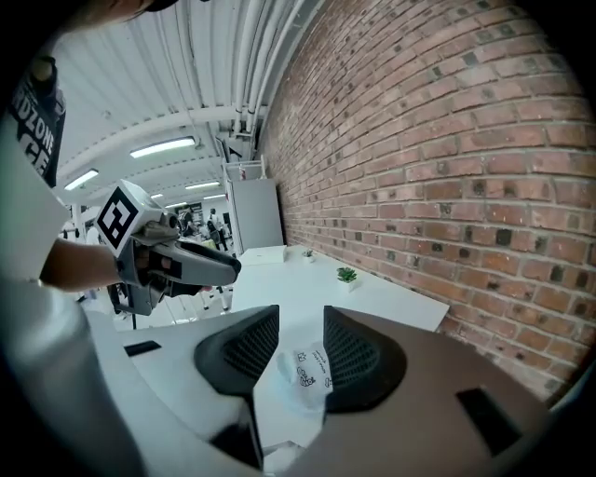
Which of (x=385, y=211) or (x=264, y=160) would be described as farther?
(x=264, y=160)

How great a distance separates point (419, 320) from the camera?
29.1 centimetres

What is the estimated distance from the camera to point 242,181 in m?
1.48

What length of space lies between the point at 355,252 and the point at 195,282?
692mm

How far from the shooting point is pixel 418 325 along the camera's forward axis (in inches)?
10.85

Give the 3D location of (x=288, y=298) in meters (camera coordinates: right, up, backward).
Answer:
(-0.052, -0.234, -0.525)

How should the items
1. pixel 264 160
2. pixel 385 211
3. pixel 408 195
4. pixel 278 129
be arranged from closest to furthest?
1. pixel 408 195
2. pixel 385 211
3. pixel 278 129
4. pixel 264 160

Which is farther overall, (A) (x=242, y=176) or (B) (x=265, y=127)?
(B) (x=265, y=127)

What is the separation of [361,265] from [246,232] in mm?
1329

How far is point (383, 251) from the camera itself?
53.4 cm

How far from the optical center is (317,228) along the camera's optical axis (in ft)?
3.39

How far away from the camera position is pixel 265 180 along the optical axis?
1.57m

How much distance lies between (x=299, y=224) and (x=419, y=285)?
108.4 centimetres

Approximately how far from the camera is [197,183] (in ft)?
12.59

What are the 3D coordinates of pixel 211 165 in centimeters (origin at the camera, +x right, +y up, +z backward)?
(-271.2, 224.1, -352.9)

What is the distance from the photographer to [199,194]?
3902mm

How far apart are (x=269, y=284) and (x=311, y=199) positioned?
676mm
